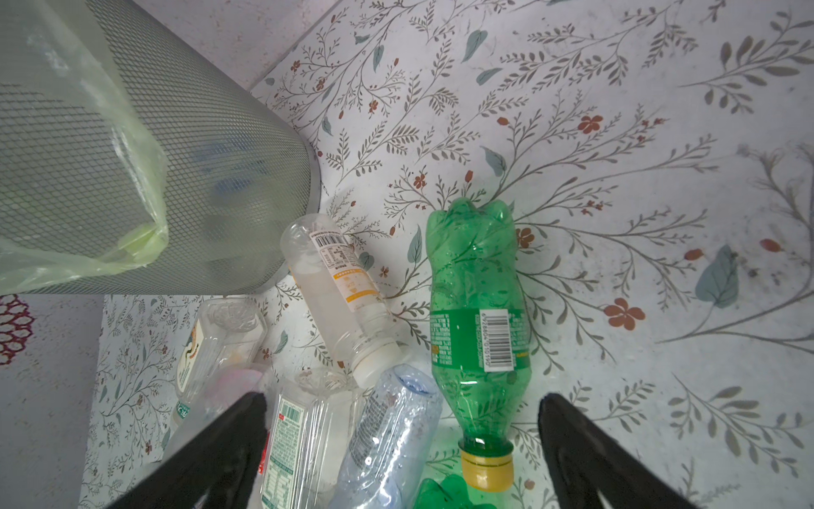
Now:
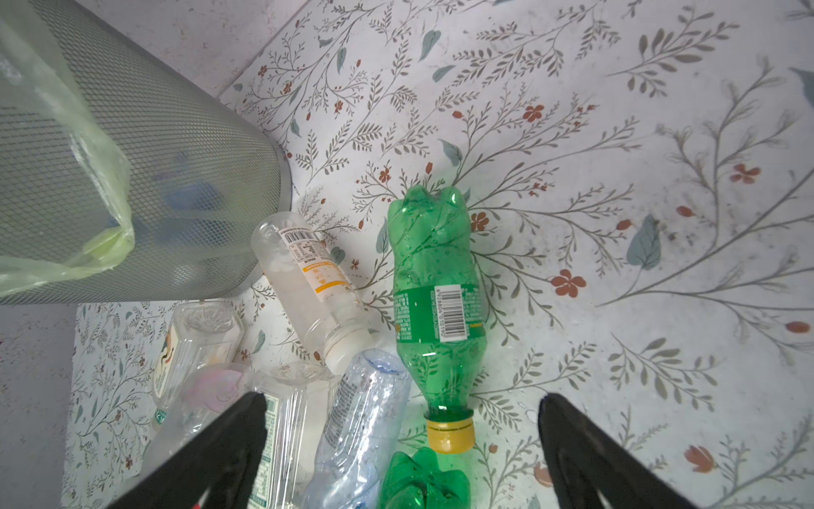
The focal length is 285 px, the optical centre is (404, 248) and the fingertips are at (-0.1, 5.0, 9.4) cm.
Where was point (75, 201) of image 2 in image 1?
[113, 196]
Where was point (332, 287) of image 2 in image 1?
[363, 297]
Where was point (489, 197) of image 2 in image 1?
[536, 212]
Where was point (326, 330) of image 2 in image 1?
[356, 341]
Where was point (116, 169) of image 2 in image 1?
[154, 164]
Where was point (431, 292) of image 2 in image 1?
[476, 316]
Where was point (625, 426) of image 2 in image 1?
[686, 480]
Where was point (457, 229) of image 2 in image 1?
[498, 244]
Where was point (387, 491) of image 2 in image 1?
out of view
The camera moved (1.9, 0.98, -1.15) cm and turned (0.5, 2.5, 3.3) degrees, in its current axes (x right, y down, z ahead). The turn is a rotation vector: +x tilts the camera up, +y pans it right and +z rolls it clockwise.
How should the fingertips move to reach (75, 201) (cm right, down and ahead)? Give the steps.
In image 1: (113, 196)
Lens distortion: small
With the camera's turn undone = (113, 196) rotated by (-0.5, -2.5, -3.3) degrees = (84, 214)
Parallax in y = 214 - 201 = 13 px
Pixels from centre = 214 - 248 = -34 px
Depth = (focal length × move down - pixels from centre × move ahead) / parallax = (285 × 0.98 - (-34) × (-1.15)) / 13 = (279.3 - 39.1) / 13 = 240.2 / 13 = 18.5 cm
Right of the camera ≈ -21.5 cm
Down from the camera ≈ -2.9 cm
From the fingertips = (right, down, depth) - fingertips = (-21.5, -2.9, 18.5) - (-0.1, 5.0, 9.4) = (-21.4, -7.9, 9.1) cm
If I closed now, would that point be between the fingertips? no
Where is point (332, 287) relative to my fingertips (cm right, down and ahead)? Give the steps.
In image 1: (363, 297)
Lens distortion: small
With the camera's turn undone = (363, 297) rotated by (-0.5, -2.5, -3.3) degrees = (353, 303)
Parallax in x = 353 - 332 = 21 px
Pixels from centre = 353 - 404 = -51 px
Depth = (focal length × move right - pixels from centre × move ahead) / parallax = (285 × 1.9 - (-51) × (-1.15)) / 21 = (541.5 - 58.65) / 21 = 482.85 / 21 = 23.0 cm
Right of the camera = (x - centre x) × depth / focal length = (332 - 404) × 23.0 / 285 = -5.8 cm
Down from the camera = (y - centre y) × depth / focal length = (287 - 248) × 23.0 / 285 = 3.1 cm
From the fingertips = (right, down, depth) - fingertips = (-5.8, 3.1, 23.0) - (-0.1, 5.0, 9.4) = (-5.7, -1.9, 13.6) cm
If I closed now, would that point be between the fingertips? no
